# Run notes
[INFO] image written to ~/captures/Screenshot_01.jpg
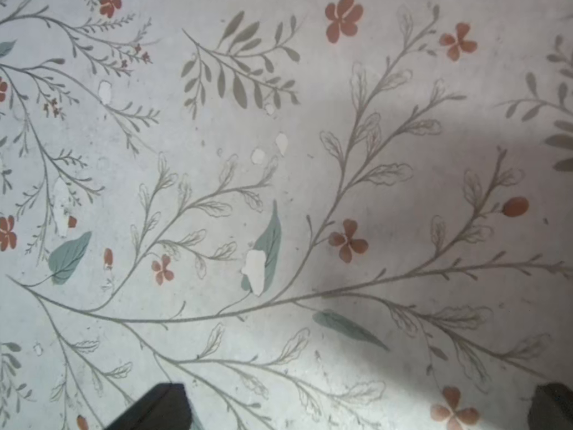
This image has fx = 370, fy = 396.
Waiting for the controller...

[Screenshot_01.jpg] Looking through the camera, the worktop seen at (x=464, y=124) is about 11.5 centimeters away.
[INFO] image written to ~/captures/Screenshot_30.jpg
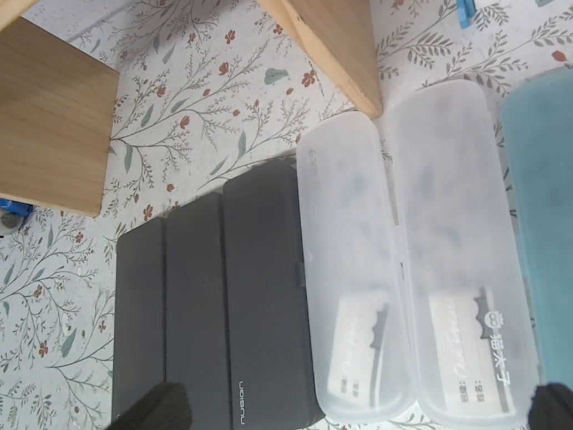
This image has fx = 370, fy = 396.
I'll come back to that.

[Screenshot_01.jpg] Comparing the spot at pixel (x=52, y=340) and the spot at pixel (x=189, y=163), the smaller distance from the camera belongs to the spot at pixel (x=189, y=163).
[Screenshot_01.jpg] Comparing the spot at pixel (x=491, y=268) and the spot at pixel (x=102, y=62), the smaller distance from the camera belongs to the spot at pixel (x=491, y=268).
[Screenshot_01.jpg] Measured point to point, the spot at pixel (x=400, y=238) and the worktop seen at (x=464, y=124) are 4.2 centimeters apart.
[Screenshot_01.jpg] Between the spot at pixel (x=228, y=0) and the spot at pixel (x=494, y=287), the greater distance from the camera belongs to the spot at pixel (x=228, y=0).
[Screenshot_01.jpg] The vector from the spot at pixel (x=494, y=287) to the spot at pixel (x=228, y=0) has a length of 15.3 centimeters.
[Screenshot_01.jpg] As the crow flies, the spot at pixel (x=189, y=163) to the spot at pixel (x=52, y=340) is 11.2 centimeters.
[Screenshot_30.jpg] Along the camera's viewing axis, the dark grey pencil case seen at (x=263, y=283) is 32.6 centimeters out.
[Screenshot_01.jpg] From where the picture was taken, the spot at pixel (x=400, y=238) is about 12.5 centimeters away.
